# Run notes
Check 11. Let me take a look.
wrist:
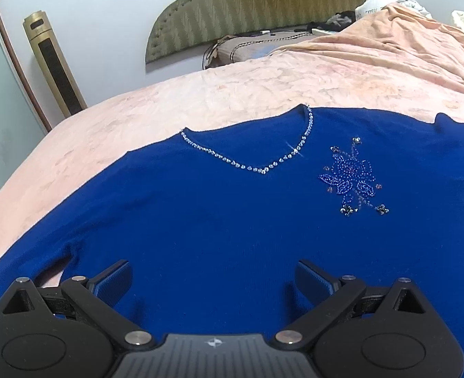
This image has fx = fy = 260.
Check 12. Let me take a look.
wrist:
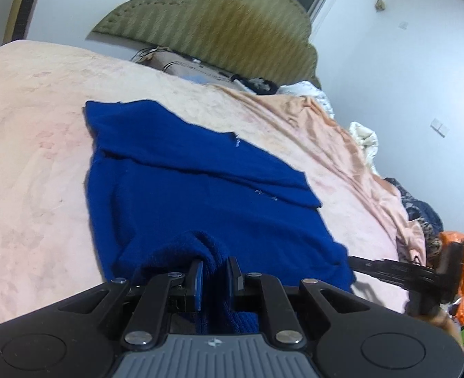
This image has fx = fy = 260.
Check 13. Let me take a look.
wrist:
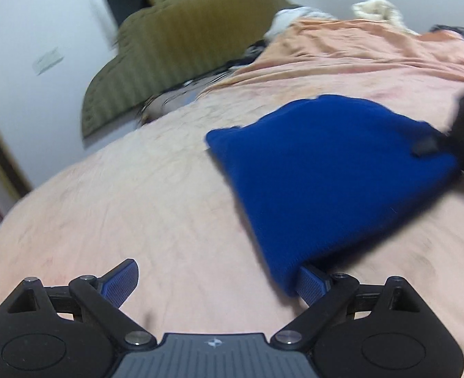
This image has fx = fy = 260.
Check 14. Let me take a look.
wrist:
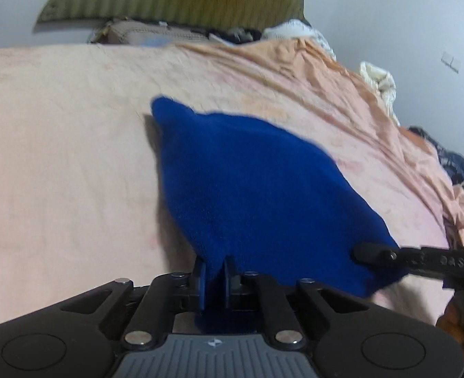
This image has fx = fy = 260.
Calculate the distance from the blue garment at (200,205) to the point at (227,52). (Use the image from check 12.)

About 160.9 cm.

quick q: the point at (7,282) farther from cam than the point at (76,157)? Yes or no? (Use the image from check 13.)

no

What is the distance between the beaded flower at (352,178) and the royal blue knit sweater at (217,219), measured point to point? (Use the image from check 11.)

About 13.7 cm apart.

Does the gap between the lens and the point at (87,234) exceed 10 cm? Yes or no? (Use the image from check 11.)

yes

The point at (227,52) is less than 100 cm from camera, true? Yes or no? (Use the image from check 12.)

no

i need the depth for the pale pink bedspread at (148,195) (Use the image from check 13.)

It's roughly 33.2 cm from the lens.

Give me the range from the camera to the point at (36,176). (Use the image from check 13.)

Maybe 116.1 cm.

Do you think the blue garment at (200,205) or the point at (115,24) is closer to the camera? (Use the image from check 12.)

The blue garment at (200,205) is closer.

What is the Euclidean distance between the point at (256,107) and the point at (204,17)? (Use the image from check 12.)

It's about 96.3 cm.

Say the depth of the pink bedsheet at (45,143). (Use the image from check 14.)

Approximately 21.4 cm.

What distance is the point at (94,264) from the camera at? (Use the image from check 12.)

It's 18.6 cm away.

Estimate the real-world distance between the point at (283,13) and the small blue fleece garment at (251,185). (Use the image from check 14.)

It's about 193.7 cm.

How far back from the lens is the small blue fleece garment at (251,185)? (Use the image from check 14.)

The depth is 22.0 cm.

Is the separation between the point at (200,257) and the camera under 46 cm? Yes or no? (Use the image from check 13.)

yes

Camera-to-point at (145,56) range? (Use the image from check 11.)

Its depth is about 122.3 cm.

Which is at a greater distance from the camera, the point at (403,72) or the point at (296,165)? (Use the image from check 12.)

the point at (403,72)

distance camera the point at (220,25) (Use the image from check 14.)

It's about 141.5 cm away.

